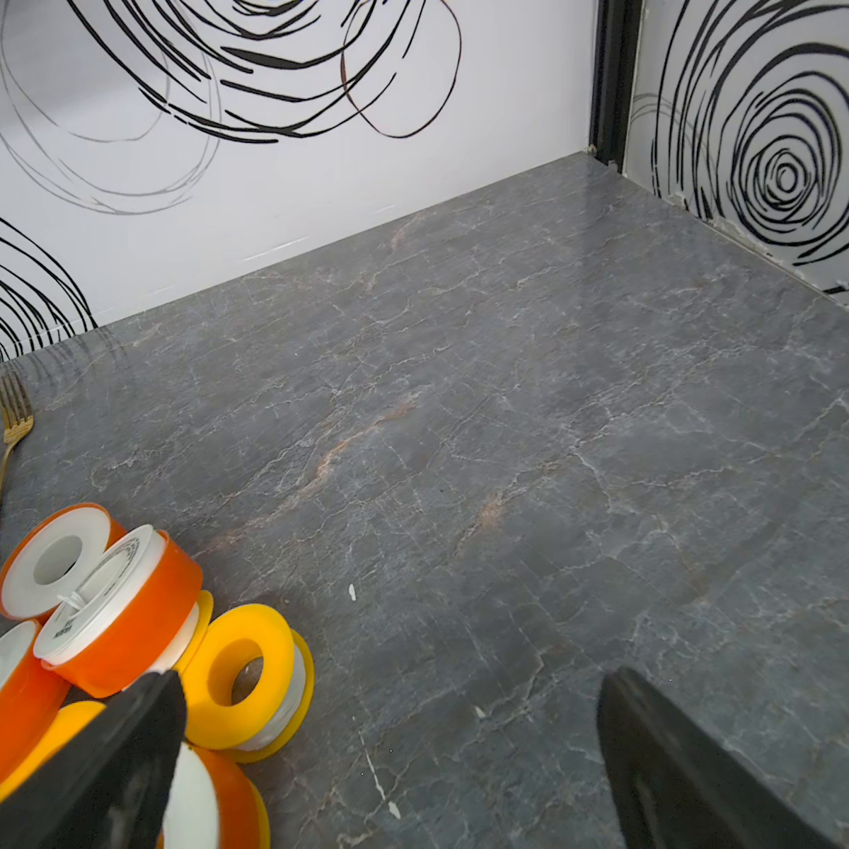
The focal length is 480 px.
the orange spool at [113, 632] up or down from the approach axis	Down
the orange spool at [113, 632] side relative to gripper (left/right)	Left
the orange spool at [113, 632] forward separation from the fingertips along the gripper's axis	3 inches
